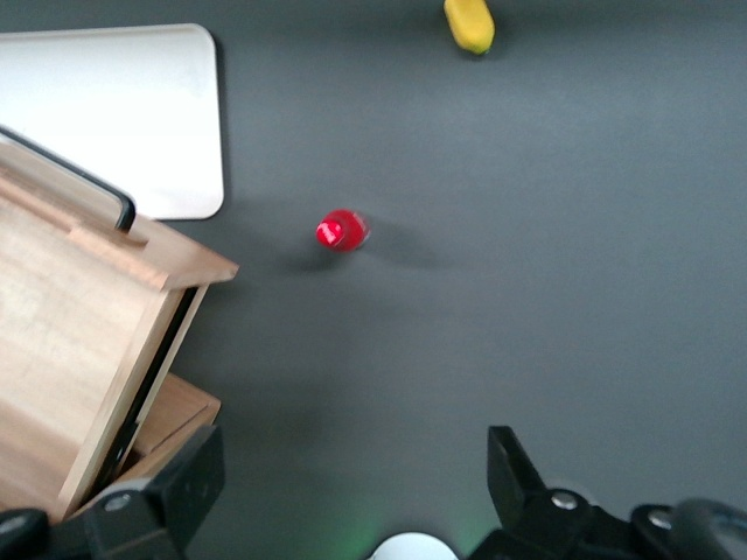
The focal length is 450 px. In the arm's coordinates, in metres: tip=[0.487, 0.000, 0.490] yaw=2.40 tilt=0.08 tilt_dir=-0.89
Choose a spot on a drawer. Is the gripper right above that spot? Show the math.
Drawer: pixel (82, 337)
Where the gripper would land: (400, 275)
Offset right in the image ≈ -0.333 m
Offset up in the image ≈ -0.039 m
Image right, in the arm's axes = (cos(yaw), sin(yaw)) = (cos(2.40), sin(2.40)) = (-0.737, 0.675)
Image up, in the arm's axes = (-sin(yaw), cos(yaw)) = (-0.675, -0.737)
Move = offset right × image right + offset up × image up = -0.333 × (-0.737, 0.675) + (-0.039) × (-0.675, -0.737) = (0.272, -0.196) m
Target = tip + move = (0.487, 0.000) + (0.272, -0.196) = (0.759, -0.196) m
Distance to move = √(0.272² + (-0.196)²) = 0.335 m
Lined up (within 0.02 m)? 0.335 ≥ 0.02, so no
